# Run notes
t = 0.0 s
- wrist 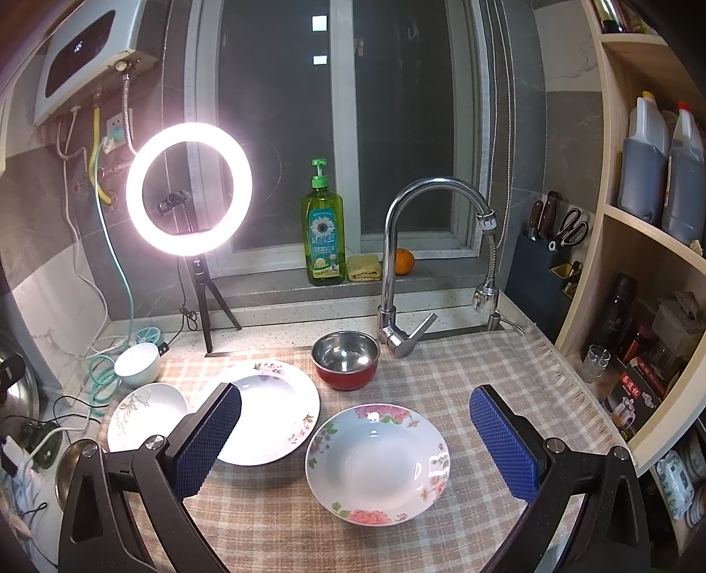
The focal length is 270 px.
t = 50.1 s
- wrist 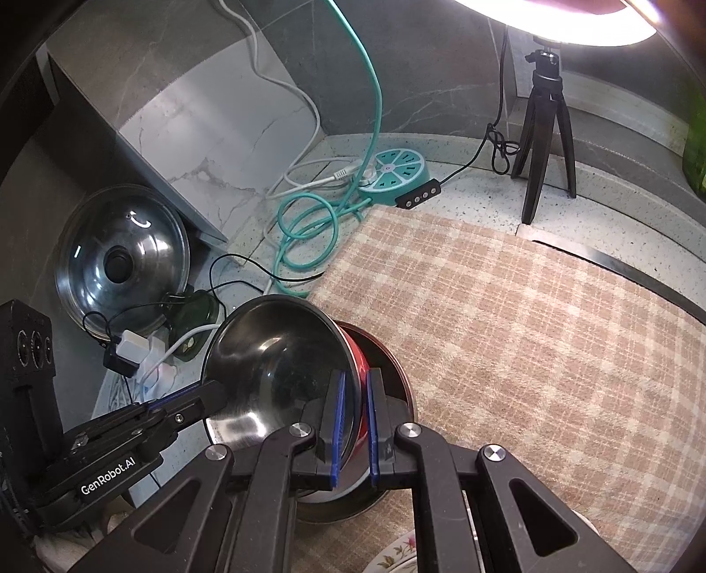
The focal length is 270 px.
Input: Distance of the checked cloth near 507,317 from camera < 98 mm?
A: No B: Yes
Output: A: No
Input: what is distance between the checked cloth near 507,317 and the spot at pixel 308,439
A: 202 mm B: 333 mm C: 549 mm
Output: A: 202 mm
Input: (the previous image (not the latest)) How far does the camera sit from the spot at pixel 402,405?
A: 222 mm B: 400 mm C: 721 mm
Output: B: 400 mm
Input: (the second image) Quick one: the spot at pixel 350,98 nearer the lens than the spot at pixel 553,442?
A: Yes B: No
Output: B: No
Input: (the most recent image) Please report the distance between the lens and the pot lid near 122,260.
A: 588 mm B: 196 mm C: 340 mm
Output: C: 340 mm
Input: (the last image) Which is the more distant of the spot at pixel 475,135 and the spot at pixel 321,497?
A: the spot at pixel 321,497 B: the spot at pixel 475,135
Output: B: the spot at pixel 475,135
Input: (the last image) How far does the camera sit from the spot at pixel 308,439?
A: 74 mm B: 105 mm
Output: A: 74 mm
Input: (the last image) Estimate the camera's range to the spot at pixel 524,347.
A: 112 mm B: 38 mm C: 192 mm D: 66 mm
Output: C: 192 mm
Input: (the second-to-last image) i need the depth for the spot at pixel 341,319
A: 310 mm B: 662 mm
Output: B: 662 mm
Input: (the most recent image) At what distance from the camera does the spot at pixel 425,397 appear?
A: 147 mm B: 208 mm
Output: B: 208 mm
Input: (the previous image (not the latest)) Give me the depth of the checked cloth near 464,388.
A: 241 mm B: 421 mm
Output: B: 421 mm
